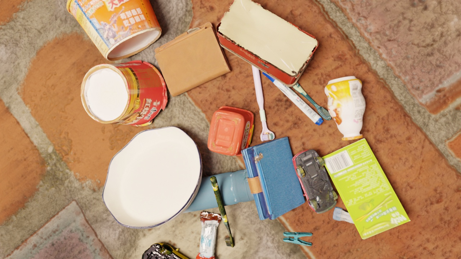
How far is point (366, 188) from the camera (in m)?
0.569
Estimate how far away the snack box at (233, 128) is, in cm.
61.9
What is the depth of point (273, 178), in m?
0.583
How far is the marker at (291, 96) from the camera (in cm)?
61.9
